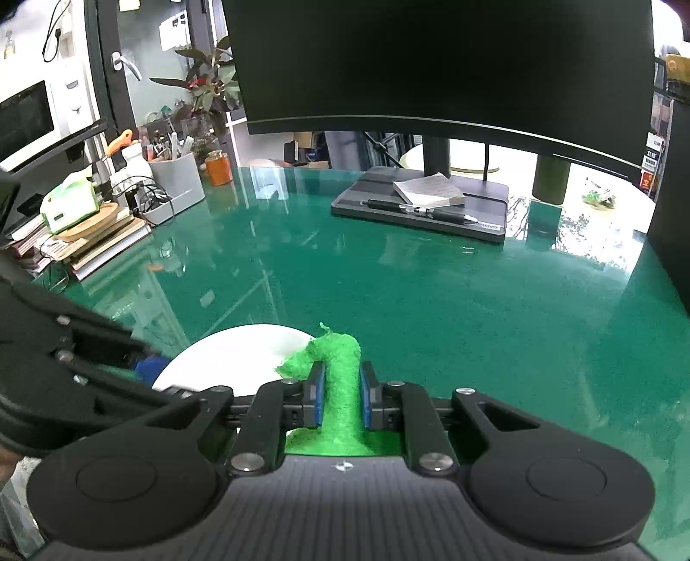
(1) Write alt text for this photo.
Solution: Black gripper pinching a green cloth next to a white plate on a shiny green table.
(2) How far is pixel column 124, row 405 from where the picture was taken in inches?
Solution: 3.6 inches
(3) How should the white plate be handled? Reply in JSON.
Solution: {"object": "white plate", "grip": "hold firmly by the rim", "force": "gentle", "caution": "keep it level and avoid knocking it"}
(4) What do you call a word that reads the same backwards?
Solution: A word that reads the same backwards is called a palindrome.
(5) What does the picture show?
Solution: A black gripper holds a bright green cloth beside a white plate on a glossy green table, with a large monitor, a potted plant and assorted desk items behind.
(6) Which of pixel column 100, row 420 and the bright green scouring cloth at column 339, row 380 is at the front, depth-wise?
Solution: Pixel column 100, row 420
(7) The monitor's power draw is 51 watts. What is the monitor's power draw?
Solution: The monitor's power draw is 51 watts.
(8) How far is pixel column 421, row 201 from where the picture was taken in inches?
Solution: 15.2 inches
